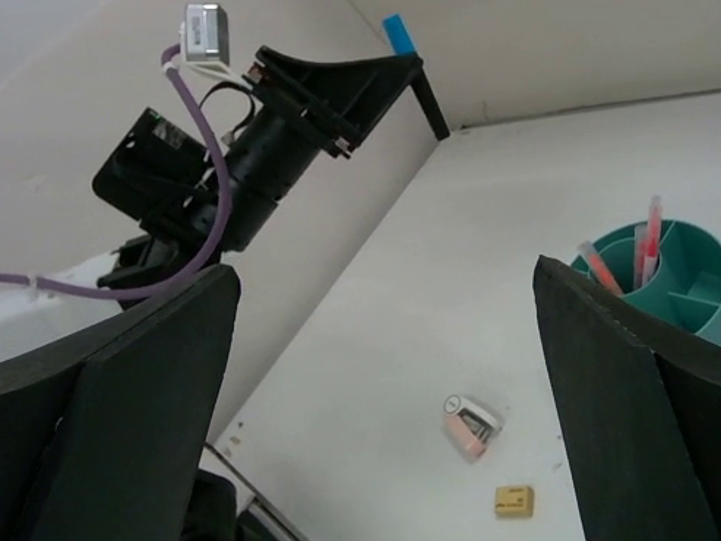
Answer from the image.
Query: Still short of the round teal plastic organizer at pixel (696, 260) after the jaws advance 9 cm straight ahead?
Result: yep
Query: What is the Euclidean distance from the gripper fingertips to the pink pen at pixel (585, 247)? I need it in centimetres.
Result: 37.6
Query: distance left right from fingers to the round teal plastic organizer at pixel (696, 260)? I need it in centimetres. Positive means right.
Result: 26.0
